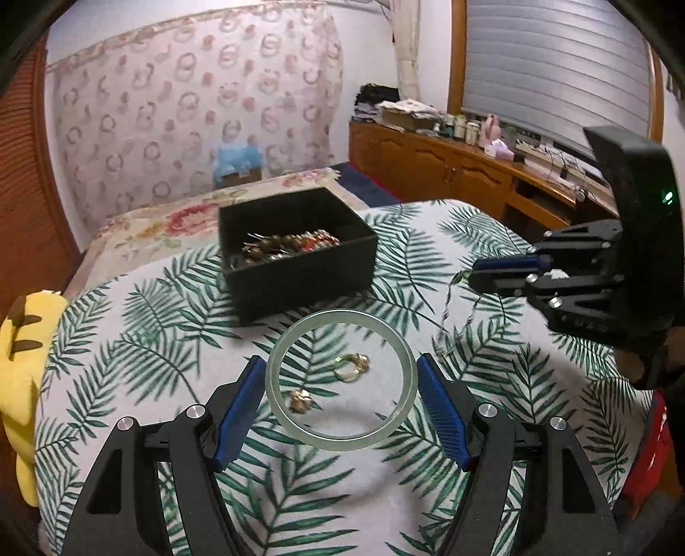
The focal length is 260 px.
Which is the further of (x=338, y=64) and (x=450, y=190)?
(x=338, y=64)

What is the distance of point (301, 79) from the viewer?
151.3 cm

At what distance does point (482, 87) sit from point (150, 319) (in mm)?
2118

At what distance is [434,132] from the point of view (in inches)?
56.63

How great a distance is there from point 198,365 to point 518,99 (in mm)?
1986

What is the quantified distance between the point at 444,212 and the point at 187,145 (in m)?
1.914

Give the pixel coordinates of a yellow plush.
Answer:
(22, 342)

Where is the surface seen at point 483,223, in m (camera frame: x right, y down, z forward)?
(0.228, -0.109, 0.374)

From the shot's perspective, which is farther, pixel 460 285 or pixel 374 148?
pixel 374 148

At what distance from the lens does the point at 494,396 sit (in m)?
0.164

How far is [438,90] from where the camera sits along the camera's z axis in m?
1.485

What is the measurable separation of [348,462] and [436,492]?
5.9 cm

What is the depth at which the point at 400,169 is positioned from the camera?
1.667 m

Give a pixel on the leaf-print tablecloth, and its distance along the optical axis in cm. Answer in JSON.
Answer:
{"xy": [141, 342], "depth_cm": 18.7}

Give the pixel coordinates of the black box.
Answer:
[296,252]

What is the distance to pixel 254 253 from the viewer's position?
0.785 feet

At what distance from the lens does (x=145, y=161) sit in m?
1.326

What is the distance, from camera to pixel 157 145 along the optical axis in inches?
51.72

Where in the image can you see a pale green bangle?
(341, 379)

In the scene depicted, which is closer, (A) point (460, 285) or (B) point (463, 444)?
(B) point (463, 444)

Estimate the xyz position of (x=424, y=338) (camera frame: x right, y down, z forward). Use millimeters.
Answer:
(68, 39, 207)
